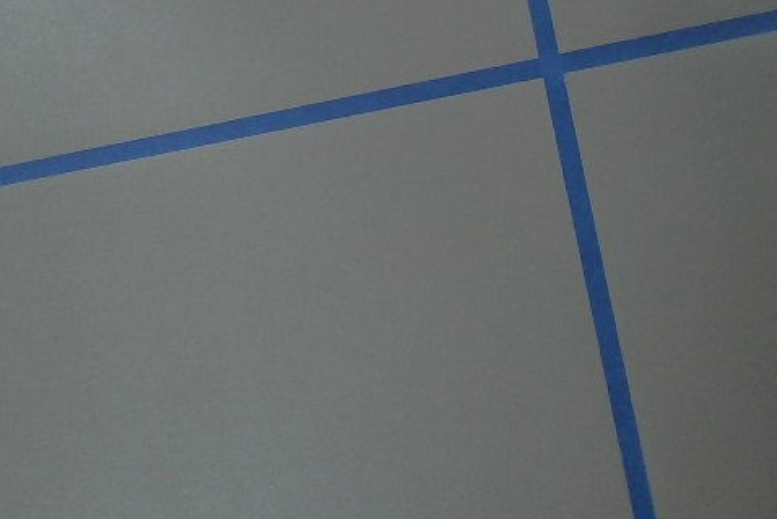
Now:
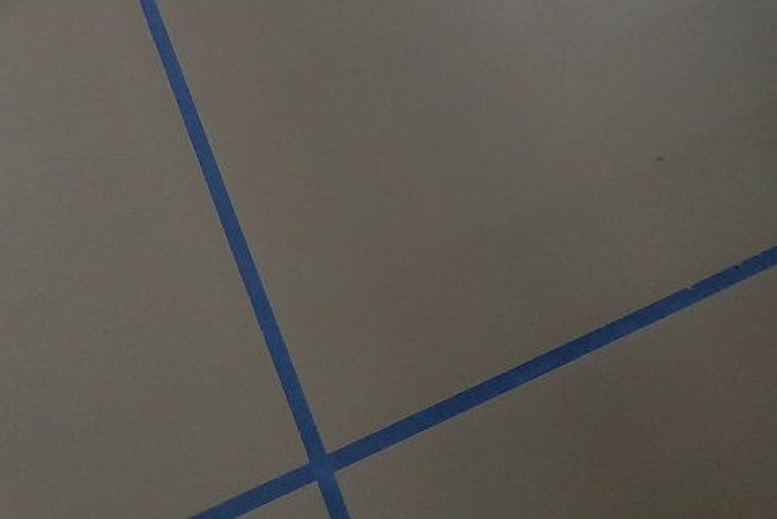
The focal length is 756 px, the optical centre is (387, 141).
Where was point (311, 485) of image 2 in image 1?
[536, 81]
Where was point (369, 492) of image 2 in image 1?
[594, 105]
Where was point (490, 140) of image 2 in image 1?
out of view
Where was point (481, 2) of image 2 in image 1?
out of view
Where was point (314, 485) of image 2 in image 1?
[539, 81]
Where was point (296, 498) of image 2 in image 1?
[512, 95]
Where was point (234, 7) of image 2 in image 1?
out of view
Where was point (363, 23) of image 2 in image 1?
out of view
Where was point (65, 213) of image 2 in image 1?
out of view
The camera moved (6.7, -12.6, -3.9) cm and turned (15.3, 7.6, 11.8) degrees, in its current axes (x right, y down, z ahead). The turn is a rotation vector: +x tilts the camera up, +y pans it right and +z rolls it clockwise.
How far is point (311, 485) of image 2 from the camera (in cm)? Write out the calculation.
Same point in image 1: (536, 81)
Lens distortion: small
Corrected for the turn = (536, 81) rotated by (-15.3, -7.6, -11.8) degrees = (441, 264)
Shift in y = 264 - 485 = -221 px
Pixels from centre = 264 - 141 = 123 px
Depth = (focal length * move down - pixels from centre * move ahead) / shift = (756 * (-12.6) - 123 * (-3.9)) / (-221) = (-9525.6 - (-479.7)) / (-221) = -9045.9 / (-221) = 40.9 cm
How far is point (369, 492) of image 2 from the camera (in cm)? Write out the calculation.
Same point in image 1: (594, 105)
Lens distortion: small
Corrected for the turn = (594, 105) rotated by (-15.3, -7.6, -11.8) degrees = (501, 275)
Shift in y = 275 - 492 = -217 px
Pixels from centre = 275 - 141 = 134 px
Depth = (focal length * move down - pixels from centre * move ahead) / shift = (756 * (-12.6) - 134 * (-3.9)) / (-217) = (-9525.6 - (-522.6)) / (-217) = -9003 / (-217) = 41.5 cm
